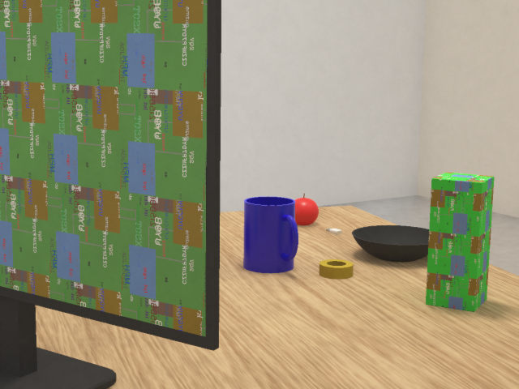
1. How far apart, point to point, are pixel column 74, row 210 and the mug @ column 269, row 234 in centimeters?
61 cm
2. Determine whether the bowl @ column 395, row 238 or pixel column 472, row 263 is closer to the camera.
pixel column 472, row 263
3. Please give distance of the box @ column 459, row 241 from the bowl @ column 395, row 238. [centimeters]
38 cm
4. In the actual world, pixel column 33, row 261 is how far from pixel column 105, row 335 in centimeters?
25 cm
